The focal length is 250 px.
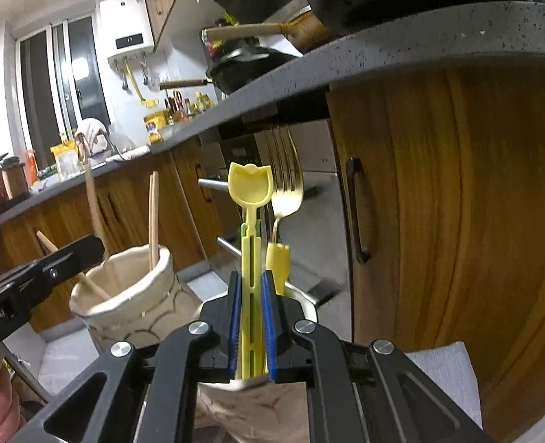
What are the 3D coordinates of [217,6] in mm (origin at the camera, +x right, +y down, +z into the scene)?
(-267, -1183, 975)

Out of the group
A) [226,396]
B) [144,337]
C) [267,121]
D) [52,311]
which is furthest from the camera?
[52,311]

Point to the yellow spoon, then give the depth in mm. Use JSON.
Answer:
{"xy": [251, 212], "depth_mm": 142}

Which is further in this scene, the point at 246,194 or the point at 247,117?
the point at 247,117

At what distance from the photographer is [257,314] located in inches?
4.36

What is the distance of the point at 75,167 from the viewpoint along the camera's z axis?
1.254m

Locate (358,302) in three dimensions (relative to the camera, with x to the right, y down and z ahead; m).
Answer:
(0.154, 0.141, 0.408)

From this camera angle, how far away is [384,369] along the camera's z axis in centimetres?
6.0

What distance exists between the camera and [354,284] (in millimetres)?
401

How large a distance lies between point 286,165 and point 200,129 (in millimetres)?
545

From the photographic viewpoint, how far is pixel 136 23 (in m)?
1.139

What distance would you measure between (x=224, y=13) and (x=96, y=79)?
1109mm

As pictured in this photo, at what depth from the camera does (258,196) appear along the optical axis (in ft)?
0.484

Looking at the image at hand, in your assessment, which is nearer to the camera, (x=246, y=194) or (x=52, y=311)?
(x=246, y=194)

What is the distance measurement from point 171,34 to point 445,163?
1747mm

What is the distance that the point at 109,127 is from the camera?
1.326m

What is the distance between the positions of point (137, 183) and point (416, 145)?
3.978ft

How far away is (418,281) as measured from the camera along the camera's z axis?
0.282m
